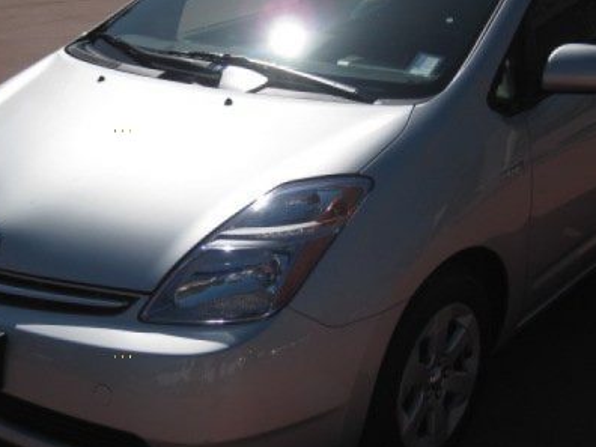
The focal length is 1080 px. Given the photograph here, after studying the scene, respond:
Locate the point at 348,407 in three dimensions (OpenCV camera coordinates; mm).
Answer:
(129, 470, 2792)

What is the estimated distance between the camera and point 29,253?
284cm

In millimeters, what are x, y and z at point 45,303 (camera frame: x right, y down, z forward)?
(-644, 203, 2770)

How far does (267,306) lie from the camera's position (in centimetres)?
268

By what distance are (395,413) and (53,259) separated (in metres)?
1.00

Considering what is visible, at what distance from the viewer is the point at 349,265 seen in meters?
2.75

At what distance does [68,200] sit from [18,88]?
0.97 meters

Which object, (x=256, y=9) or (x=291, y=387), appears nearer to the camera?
(x=291, y=387)

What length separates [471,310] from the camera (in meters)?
3.24

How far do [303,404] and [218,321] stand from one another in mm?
295

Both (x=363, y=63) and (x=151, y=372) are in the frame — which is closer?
(x=151, y=372)

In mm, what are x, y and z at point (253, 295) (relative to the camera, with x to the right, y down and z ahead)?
(-110, 179, 2698)

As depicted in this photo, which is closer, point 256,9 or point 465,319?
point 465,319

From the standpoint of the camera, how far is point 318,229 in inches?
109

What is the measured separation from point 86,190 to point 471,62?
1246 millimetres

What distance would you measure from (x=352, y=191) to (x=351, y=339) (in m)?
0.40

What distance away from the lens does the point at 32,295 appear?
2.79 metres

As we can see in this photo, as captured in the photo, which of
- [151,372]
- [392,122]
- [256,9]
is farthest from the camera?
[256,9]

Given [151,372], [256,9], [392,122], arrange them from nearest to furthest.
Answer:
[151,372], [392,122], [256,9]

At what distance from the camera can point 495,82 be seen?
3361 millimetres

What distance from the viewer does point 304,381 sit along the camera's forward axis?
106 inches

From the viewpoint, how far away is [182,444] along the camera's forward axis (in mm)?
2640

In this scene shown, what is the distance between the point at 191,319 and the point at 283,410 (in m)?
0.32
